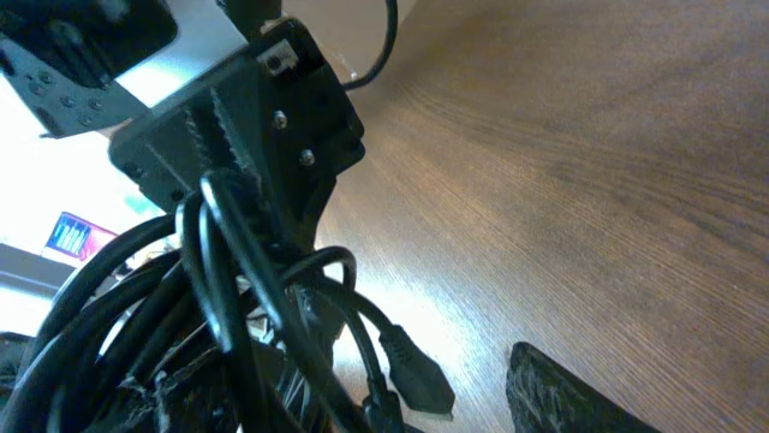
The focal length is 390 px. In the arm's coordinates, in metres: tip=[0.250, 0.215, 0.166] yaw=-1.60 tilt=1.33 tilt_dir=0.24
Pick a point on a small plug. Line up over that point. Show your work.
Small plug: at (417, 377)
Spot straight below the gripper: below the picture
Offset right in the picture ≈ -0.034 m
Offset up in the picture ≈ 0.019 m
Picture right, in the arm's axes = (cos(yaw), sin(yaw)) = (cos(-1.60), sin(-1.60)) = (-0.029, -1.000)
Picture up, in the arm's axes = (-sin(yaw), cos(yaw)) = (1.000, -0.029)
Move = offset right · picture right + offset up · picture up = -0.034 · (-0.029, -1.000) + 0.019 · (1.000, -0.029) = (0.020, 0.033) m
New position = tip + move = (0.250, 0.215) + (0.020, 0.033) = (0.270, 0.248) m
Distance to move = √(0.020² + 0.033²) = 0.039 m
Lined up before moving (within 0.02 m)? 0.039 ≥ 0.02, so no
